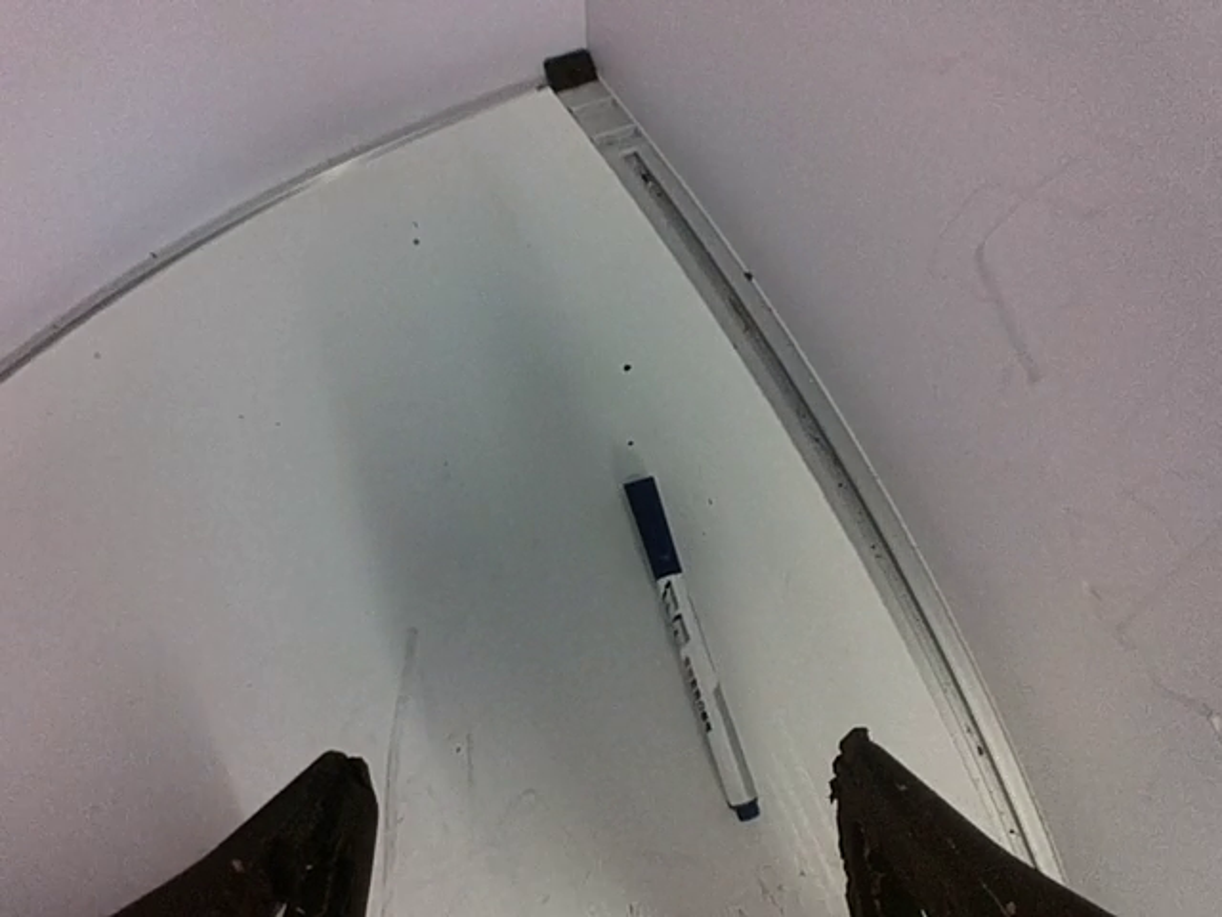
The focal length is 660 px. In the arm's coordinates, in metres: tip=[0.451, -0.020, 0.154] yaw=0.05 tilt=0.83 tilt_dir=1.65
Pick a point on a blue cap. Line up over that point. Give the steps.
Blue cap: pixel (653, 528)
Going straight down, the gripper lands at: (617, 736)
Gap right in the image ≈ 0.015 m
Gap up in the image ≈ 0.082 m
Image right, in the arm's axes = (cos(yaw), sin(yaw)) = (cos(0.05), sin(0.05)) = (0.999, 0.050)
Image up, in the arm's axes = (-sin(yaw), cos(yaw)) = (-0.050, 0.999)
Move = gap right * image right + gap up * image up = 0.015 * (0.999, 0.050) + 0.082 * (-0.050, 0.999) = (0.011, 0.083) m
Goal = tip + move = (0.451, -0.020) + (0.011, 0.083) = (0.462, 0.063) m
Length of the move = sqrt(0.011^2 + 0.083^2) = 0.084 m
Lined up to begin with (within 0.02 m)? 0.084 >= 0.02, so no
